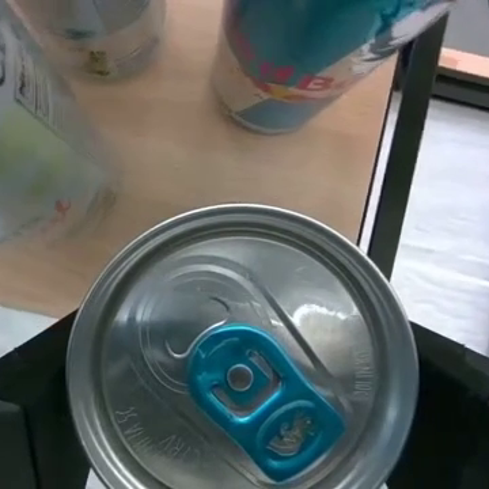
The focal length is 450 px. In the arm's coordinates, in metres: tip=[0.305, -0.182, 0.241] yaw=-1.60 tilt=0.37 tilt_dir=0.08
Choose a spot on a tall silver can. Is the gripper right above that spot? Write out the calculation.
Tall silver can: pixel (242, 367)
Going straight down, the gripper lands at: (236, 319)
Gap right in the image: about -0.001 m
Gap up in the image: about -0.001 m
Image right, in the arm's axes = (cos(yaw), sin(yaw)) = (cos(-1.60), sin(-1.60)) = (-0.029, -1.000)
Image up, in the arm's axes = (-sin(yaw), cos(yaw)) = (1.000, -0.029)
Move = gap right * image right + gap up * image up = -0.001 * (-0.029, -1.000) + (-0.001) * (1.000, -0.029) = (-0.001, 0.001) m
Goal = tip + move = (0.305, -0.182) + (-0.001, 0.001) = (0.304, -0.181) m
Length of the move = sqrt((-0.001)^2 + 0.001^2) = 0.001 m
Lined up (within 0.02 m)? 0.001 < 0.02, so yes
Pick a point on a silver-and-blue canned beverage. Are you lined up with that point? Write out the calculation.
Silver-and-blue canned beverage: pixel (106, 31)
Going straight down, the gripper lands at: (236, 319)
Gap right in the image: about -0.042 m
Gap up in the image: about 0.092 m
Image right, in the arm's axes = (cos(yaw), sin(yaw)) = (cos(-1.60), sin(-1.60)) = (-0.029, -1.000)
Image up, in the arm's axes = (-sin(yaw), cos(yaw)) = (1.000, -0.029)
Move = gap right * image right + gap up * image up = -0.042 * (-0.029, -1.000) + 0.092 * (1.000, -0.029) = (0.093, 0.039) m
Goal = tip + move = (0.305, -0.182) + (0.093, 0.039) = (0.398, -0.143) m
Length of the move = sqrt(0.093^2 + 0.039^2) = 0.101 m
Lined up (within 0.02 m)? 0.101 >= 0.02, so no
